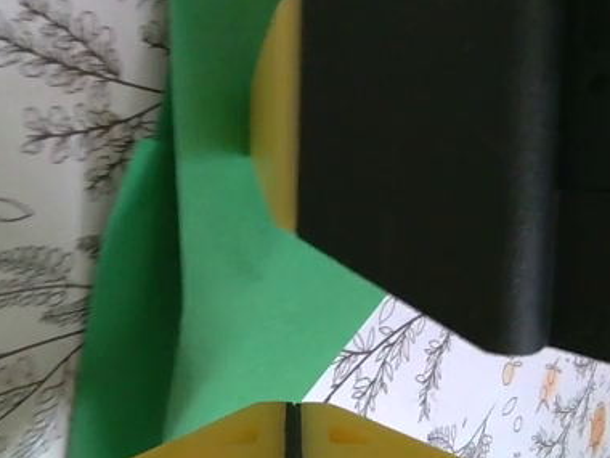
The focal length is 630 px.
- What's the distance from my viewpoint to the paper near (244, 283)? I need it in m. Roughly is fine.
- 0.13 m
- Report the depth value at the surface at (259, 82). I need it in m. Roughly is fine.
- 0.11 m
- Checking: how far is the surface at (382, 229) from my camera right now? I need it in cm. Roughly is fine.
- 8 cm
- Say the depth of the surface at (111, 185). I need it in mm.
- 106 mm
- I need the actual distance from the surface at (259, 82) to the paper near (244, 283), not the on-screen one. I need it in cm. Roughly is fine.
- 4 cm
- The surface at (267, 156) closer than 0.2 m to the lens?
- yes
